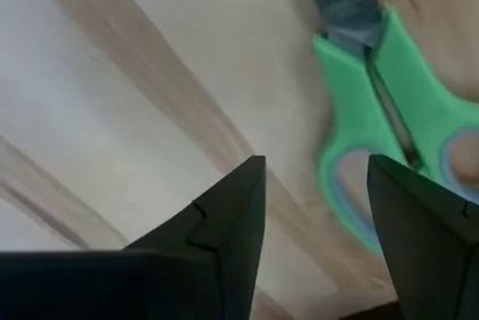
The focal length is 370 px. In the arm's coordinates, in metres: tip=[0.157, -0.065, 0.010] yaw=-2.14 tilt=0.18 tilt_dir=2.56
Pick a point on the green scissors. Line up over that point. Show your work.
Green scissors: pixel (366, 47)
Going straight down, the gripper lands at: (321, 130)
Offset right in the image ≈ 0.011 m
Offset up in the image ≈ 0.032 m
Image right, in the arm's axes = (cos(yaw), sin(yaw)) = (cos(-2.14), sin(-2.14)) = (-0.539, -0.842)
Image up, in the arm's axes = (-sin(yaw), cos(yaw)) = (0.842, -0.539)
Move = offset right × image right + offset up × image up = 0.011 × (-0.539, -0.842) + 0.032 × (0.842, -0.539) = (0.021, -0.027) m
Target = tip + move = (0.157, -0.065) + (0.021, -0.027) = (0.178, -0.092) m
Distance to move = √(0.021² + (-0.027)²) = 0.034 m
Lined up before the move (within 0.02 m)? 0.034 ≥ 0.02, so no
